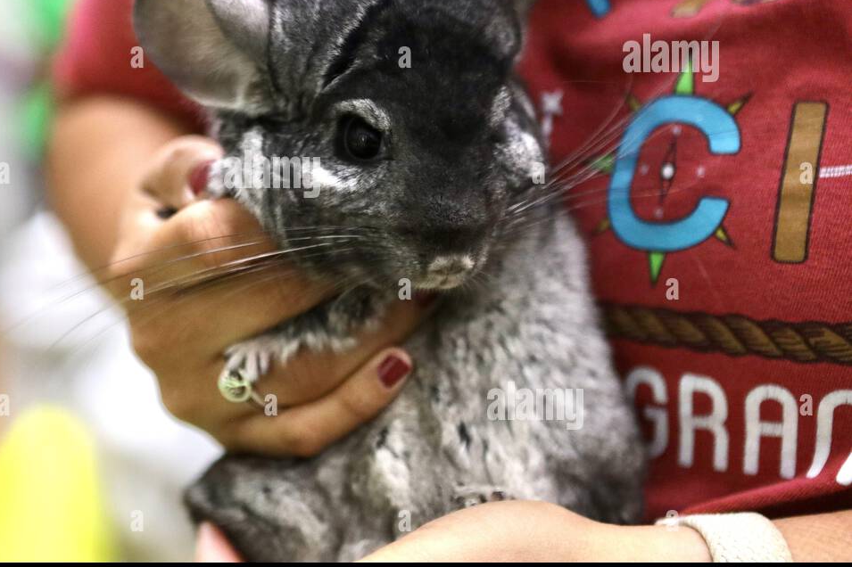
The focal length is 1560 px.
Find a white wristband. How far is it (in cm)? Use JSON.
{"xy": [739, 537], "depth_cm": 47.5}
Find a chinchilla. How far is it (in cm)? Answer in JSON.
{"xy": [398, 230], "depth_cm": 47.7}
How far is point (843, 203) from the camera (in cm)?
49.2
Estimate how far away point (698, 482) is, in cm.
52.2
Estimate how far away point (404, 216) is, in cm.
47.3
